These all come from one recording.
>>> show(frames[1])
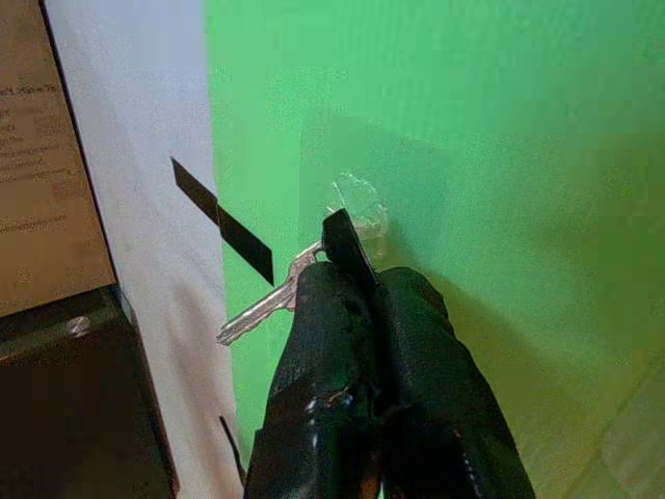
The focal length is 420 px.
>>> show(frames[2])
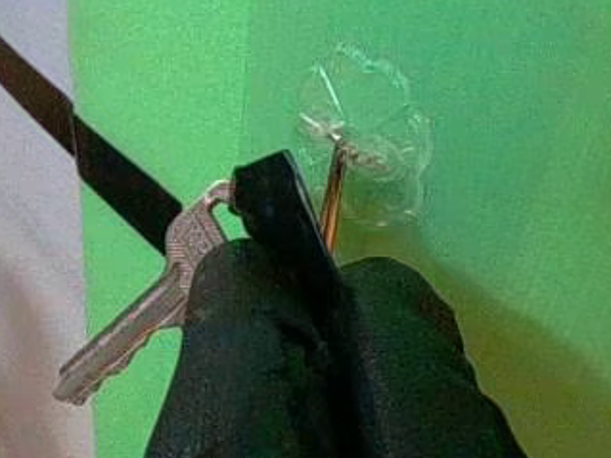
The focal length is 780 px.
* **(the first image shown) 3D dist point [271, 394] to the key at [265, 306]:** 6.4 cm.
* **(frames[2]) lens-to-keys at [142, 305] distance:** 12.6 cm.
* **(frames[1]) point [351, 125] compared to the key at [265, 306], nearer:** Point [351, 125].
